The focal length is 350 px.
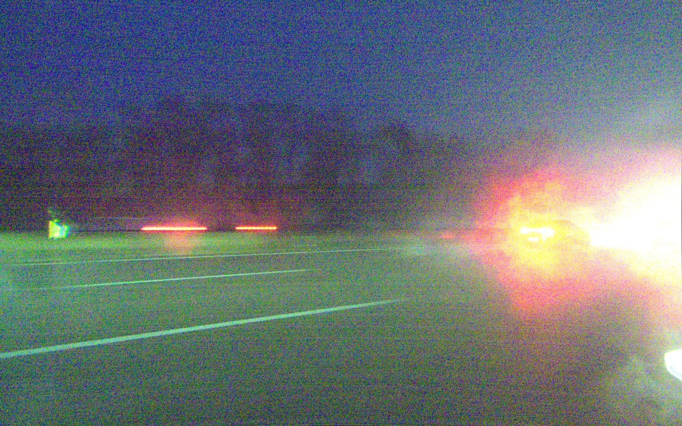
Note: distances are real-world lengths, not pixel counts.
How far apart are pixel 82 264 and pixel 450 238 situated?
53.3ft

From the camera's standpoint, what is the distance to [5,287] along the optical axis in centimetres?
639

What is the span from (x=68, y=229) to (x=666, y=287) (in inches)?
715

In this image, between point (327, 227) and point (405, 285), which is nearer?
point (405, 285)

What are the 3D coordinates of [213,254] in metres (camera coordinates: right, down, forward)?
(-4.57, 1.32, 12.27)

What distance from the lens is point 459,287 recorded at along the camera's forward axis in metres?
7.33

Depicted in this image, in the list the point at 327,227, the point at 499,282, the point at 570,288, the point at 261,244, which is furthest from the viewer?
the point at 327,227

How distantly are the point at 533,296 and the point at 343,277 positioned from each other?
3.92 m

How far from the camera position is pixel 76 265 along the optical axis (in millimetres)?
8708

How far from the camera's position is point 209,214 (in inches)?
695

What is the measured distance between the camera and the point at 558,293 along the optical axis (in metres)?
6.94

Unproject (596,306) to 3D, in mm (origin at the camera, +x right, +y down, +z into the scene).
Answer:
(4297, 1492, 5950)

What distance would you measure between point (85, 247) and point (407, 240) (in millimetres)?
12994

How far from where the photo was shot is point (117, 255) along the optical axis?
443 inches

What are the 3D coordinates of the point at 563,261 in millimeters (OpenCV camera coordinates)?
(7277, 1474, 11568)

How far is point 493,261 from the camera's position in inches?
455

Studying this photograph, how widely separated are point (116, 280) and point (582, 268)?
39.4 feet

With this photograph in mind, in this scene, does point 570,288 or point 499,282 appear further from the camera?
point 499,282

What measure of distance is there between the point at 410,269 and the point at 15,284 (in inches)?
338

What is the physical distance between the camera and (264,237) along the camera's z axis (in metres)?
13.9

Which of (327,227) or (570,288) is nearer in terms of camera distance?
(570,288)

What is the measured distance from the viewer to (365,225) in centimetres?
1981

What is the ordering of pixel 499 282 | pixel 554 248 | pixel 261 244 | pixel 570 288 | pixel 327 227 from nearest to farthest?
1. pixel 570 288
2. pixel 499 282
3. pixel 261 244
4. pixel 554 248
5. pixel 327 227
